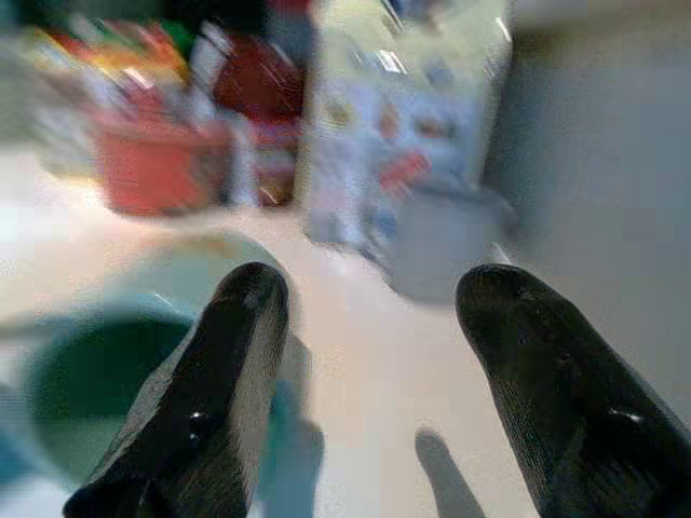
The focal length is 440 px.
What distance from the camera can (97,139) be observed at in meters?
0.383

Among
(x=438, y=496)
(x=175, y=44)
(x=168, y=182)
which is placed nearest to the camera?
(x=438, y=496)

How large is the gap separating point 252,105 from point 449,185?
8.58 inches

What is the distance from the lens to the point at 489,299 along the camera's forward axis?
90 millimetres

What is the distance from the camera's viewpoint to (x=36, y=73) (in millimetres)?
441

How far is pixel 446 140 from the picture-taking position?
35.5 cm

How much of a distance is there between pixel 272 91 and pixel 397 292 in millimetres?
242

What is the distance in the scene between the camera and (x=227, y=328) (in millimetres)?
71

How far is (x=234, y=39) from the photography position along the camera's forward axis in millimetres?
467

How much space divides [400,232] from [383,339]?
97 mm

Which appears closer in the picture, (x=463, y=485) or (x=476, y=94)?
(x=463, y=485)

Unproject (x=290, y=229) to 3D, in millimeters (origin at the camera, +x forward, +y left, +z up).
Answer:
(443, 53, 24)

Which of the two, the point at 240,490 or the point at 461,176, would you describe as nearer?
the point at 240,490

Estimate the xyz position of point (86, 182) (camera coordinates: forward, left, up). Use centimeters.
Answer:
(47.6, 28.2, 7.7)

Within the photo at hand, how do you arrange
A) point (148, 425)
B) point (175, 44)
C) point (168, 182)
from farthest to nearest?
point (175, 44)
point (168, 182)
point (148, 425)

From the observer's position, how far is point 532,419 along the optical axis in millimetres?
72

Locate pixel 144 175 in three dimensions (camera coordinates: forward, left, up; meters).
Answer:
(0.384, 0.176, 0.069)

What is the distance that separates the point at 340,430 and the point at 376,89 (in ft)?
0.861

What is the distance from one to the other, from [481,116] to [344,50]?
12.1 centimetres

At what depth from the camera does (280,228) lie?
442 mm

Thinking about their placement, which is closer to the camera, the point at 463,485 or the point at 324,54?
the point at 463,485

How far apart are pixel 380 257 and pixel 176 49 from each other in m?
0.349

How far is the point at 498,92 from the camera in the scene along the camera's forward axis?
388 mm
